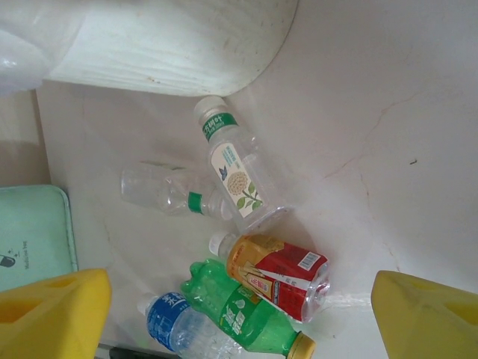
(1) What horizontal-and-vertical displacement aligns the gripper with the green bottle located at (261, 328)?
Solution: 0.9 inches to the right; 7.7 inches down
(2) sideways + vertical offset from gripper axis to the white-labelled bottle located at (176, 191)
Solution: 3.1 inches to the left; 4.0 inches down
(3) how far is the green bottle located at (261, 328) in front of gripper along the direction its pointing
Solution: approximately 5.0 inches
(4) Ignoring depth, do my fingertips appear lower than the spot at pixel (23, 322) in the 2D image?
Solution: no
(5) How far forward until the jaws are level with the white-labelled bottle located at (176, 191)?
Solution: approximately 9.6 inches
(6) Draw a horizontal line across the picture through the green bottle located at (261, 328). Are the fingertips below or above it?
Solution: above
